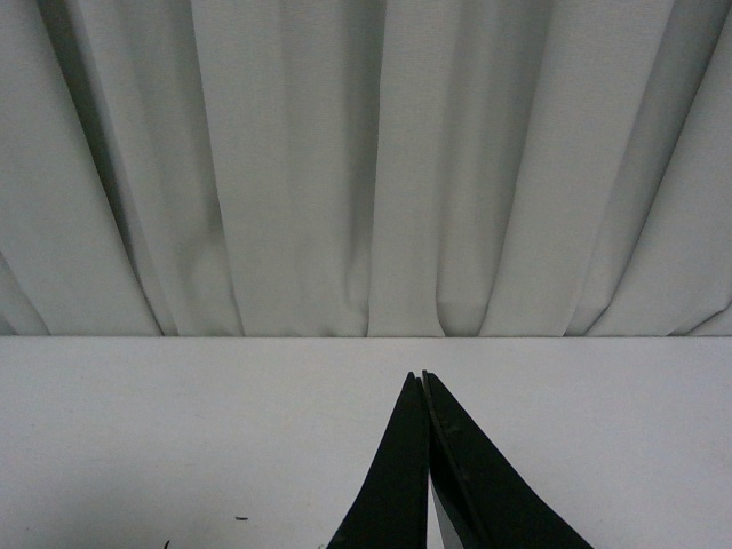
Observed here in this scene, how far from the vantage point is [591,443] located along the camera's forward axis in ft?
1.29

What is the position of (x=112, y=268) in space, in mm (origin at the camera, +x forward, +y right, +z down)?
(439, -246, -12)

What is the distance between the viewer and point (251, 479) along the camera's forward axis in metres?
0.36

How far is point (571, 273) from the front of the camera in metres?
0.43

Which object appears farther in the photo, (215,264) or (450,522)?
(215,264)

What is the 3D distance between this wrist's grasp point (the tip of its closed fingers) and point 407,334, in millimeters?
409

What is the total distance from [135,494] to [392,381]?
23.9 centimetres

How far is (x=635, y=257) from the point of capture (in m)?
0.43

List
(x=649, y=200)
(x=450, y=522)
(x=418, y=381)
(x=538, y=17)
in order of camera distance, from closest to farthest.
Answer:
1. (x=450, y=522)
2. (x=418, y=381)
3. (x=538, y=17)
4. (x=649, y=200)

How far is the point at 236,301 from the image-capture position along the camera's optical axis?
476 millimetres

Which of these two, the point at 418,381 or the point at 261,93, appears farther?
the point at 261,93

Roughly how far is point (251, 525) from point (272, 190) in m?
0.26

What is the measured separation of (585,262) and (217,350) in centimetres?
38.1

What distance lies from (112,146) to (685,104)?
474mm

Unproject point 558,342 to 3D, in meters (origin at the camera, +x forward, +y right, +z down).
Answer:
(0.507, 0.215, 0.070)

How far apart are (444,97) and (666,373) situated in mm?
368

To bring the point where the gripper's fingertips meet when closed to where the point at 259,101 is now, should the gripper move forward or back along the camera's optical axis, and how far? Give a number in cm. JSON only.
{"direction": "forward", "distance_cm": 23.7}

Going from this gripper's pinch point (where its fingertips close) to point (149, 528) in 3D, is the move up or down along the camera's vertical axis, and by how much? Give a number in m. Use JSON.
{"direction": "down", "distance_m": 0.156}

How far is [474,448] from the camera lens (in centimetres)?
7.3

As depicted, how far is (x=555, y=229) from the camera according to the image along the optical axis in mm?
399

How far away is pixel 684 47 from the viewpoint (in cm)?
33.6

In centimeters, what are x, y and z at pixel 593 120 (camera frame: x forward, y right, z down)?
(33.9, 17.0, -12.0)

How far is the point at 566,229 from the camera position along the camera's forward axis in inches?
15.67

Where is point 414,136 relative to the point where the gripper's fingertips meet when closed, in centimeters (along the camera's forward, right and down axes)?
(24.7, 2.9, -13.2)

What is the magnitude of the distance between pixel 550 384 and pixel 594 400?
0.134 ft

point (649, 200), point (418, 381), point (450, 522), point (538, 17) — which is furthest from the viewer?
point (649, 200)

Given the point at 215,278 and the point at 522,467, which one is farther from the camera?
the point at 215,278
